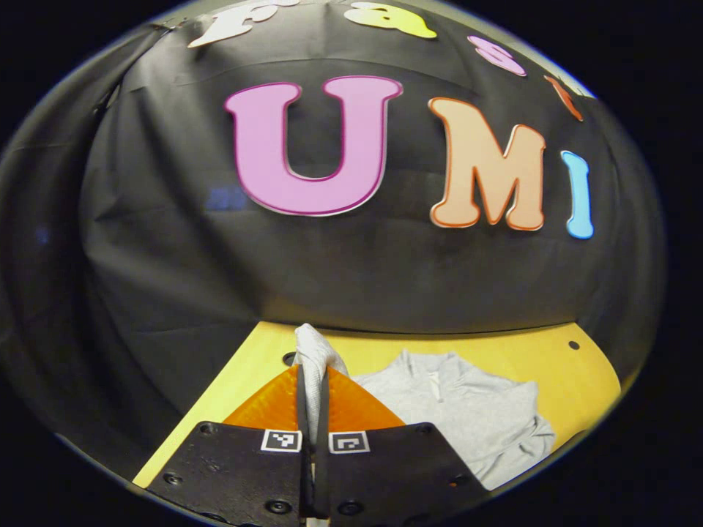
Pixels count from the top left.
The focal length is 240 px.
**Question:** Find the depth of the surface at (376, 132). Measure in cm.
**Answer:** 34.6 centimetres

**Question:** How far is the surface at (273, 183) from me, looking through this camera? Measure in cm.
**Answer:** 38.0 centimetres

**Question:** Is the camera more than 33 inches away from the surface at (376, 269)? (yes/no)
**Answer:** no

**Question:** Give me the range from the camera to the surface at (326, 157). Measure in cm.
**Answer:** 37.3 centimetres

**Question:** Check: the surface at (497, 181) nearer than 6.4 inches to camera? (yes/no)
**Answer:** no

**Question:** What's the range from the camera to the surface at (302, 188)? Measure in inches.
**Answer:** 15.2 inches

